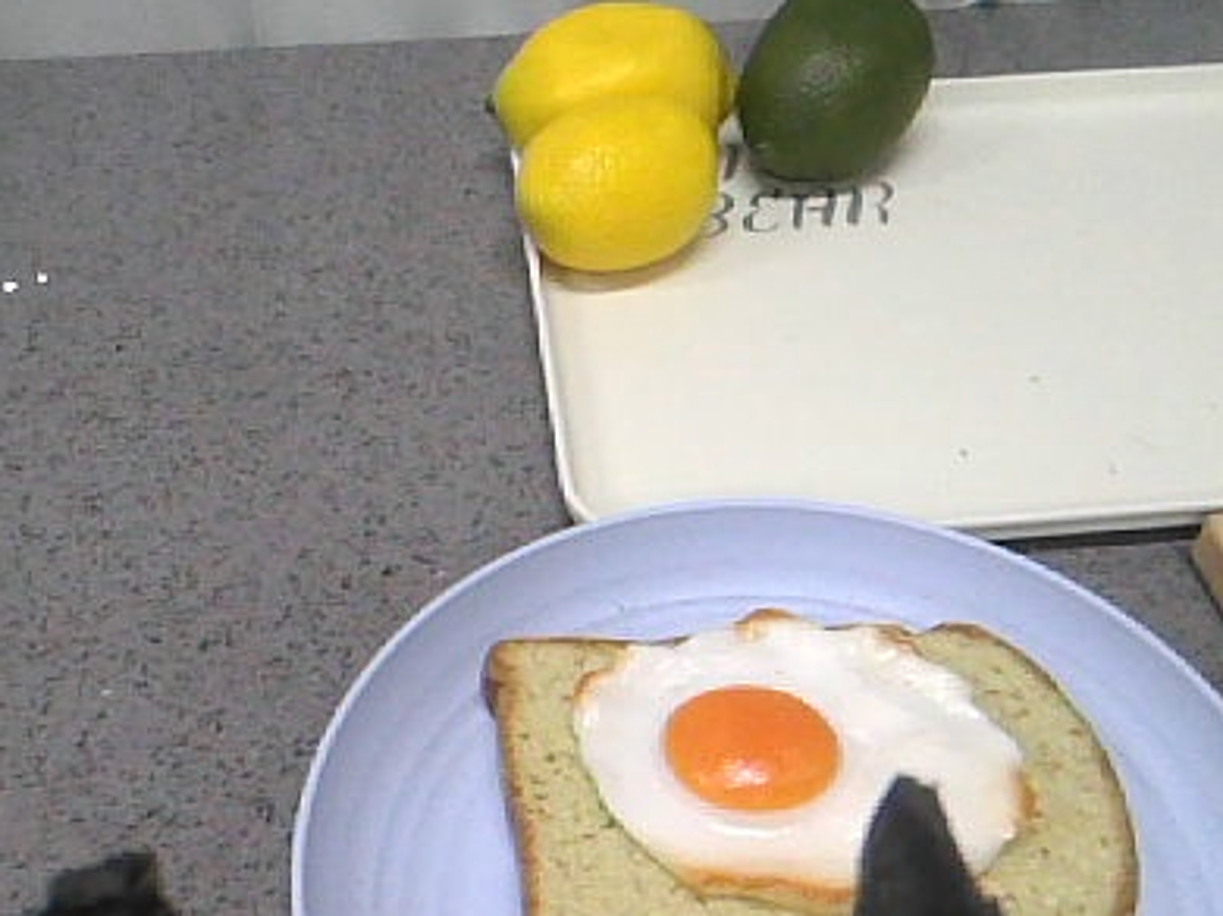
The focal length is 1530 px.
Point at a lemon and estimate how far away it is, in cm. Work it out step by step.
Pixel: (606, 51)
Endpoints: (497, 80), (725, 57)
Size in pixels = √((725 - 497)² + (80 - 57)²) = 229 px
Physical size ≈ 8.4 cm
Distance from the camera = focal length × physical size / size in pixels = 1530 × 8.4 / 229 = 56.1 cm
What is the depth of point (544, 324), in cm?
50.6
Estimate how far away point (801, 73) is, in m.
0.55
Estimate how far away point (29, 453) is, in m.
0.49
